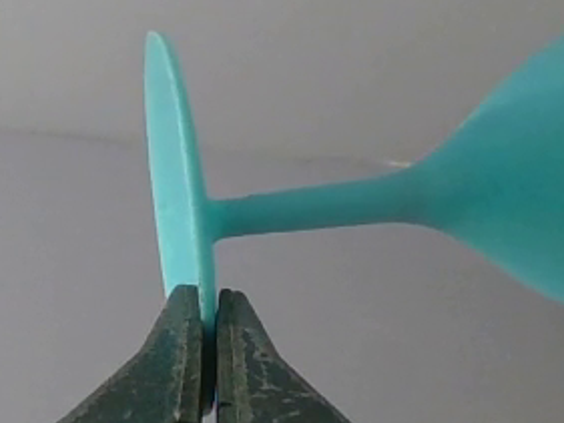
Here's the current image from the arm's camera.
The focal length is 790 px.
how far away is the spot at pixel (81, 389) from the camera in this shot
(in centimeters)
48.2cm
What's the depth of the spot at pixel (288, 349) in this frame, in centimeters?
54.5cm
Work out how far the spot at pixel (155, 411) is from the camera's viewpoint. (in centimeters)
8.7cm
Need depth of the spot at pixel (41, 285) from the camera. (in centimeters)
51.5cm
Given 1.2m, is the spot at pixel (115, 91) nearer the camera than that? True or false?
true
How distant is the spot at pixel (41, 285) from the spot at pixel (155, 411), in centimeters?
45.3cm
